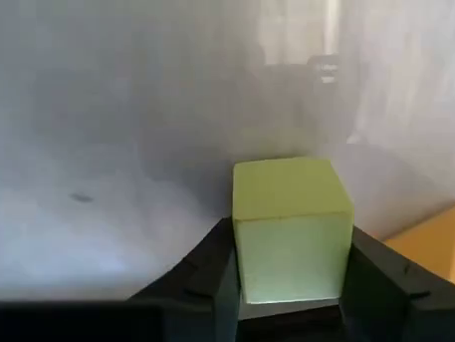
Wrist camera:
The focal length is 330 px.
What would you say the width of the green cube is? Answer: That'd be about 28 mm.
What size is the green cube along its longest edge? Answer: Around 41 mm long.
Which is further off, the green cube or the yellow wedge block at (436,243)? Answer: The yellow wedge block is further.
